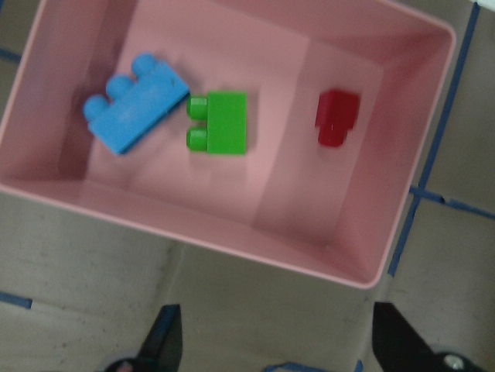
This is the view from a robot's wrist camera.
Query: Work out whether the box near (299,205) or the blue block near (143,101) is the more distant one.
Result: box
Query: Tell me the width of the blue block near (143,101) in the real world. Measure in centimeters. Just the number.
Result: 6
